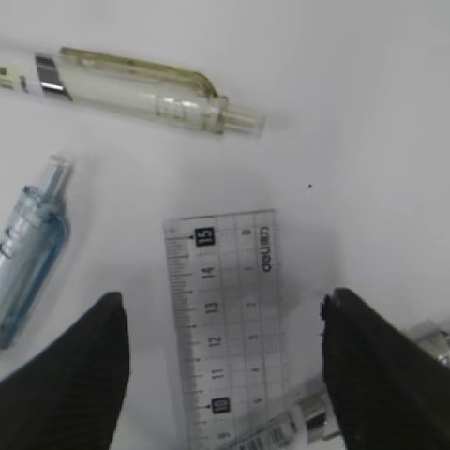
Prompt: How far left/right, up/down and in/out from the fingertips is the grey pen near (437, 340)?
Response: right by 2.5 inches; down by 0.8 inches; forward by 0.3 inches

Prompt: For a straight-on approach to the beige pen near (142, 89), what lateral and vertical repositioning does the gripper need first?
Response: left by 0.8 inches; up by 2.0 inches

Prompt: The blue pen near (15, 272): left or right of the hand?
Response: left

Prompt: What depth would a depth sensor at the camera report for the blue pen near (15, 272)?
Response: 5.2 inches

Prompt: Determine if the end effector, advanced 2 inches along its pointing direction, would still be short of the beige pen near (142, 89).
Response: no

